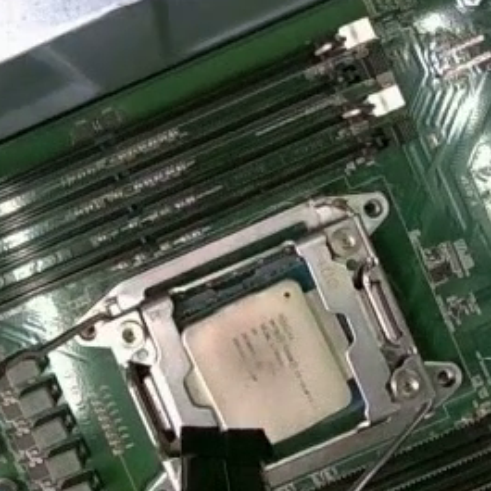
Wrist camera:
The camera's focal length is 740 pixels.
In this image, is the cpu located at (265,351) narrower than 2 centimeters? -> no
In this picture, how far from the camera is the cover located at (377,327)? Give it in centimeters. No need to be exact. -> I'd say 22 centimeters.
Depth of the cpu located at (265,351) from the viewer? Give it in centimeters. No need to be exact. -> About 21 centimeters from the camera.
